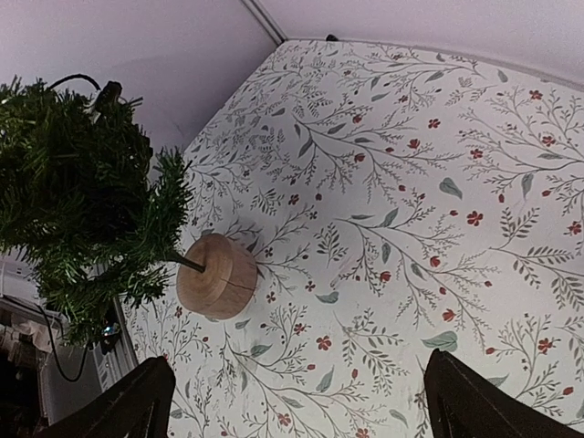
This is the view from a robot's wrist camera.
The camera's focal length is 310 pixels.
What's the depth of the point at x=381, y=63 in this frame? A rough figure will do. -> 0.46 m
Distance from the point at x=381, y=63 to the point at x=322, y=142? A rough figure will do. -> 0.18 m
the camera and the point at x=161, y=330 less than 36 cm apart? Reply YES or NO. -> NO
